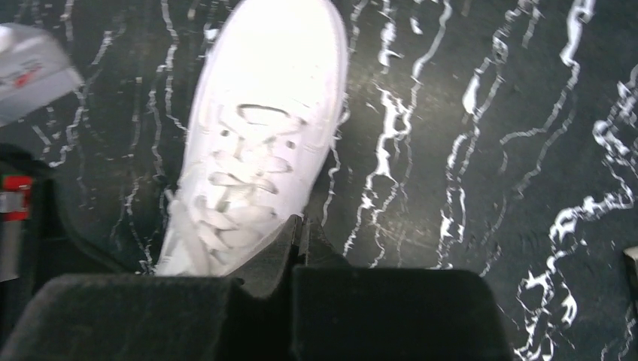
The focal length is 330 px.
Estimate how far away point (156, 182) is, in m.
0.261
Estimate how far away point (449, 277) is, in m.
0.033
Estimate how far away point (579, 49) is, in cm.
22.6
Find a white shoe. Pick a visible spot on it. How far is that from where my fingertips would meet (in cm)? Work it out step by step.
Where the fingertips would meet: at (302, 222), depth ≈ 14.9 cm
White shoe: at (271, 86), depth ≈ 18.1 cm
Forward = object depth − fingertip depth = 18.1 − 14.9 = 3.2 cm
Right of the fingertips ≈ -1.9 cm
Down from the fingertips ≈ -7.1 cm
Straight-line distance = √(forward² + right² + down²) = √(3.2² + (-1.9)² + (-7.1)²) = 8.0 cm
